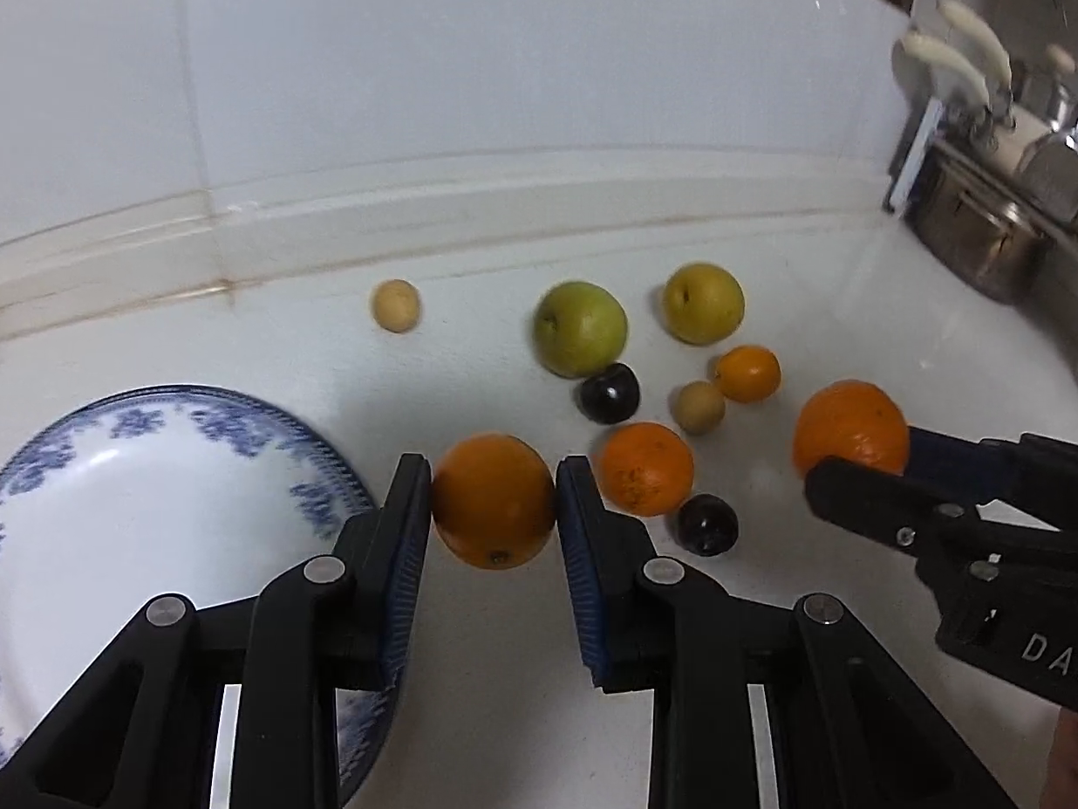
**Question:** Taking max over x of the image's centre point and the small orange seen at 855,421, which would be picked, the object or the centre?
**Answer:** the object

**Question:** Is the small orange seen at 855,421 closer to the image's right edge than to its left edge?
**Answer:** yes

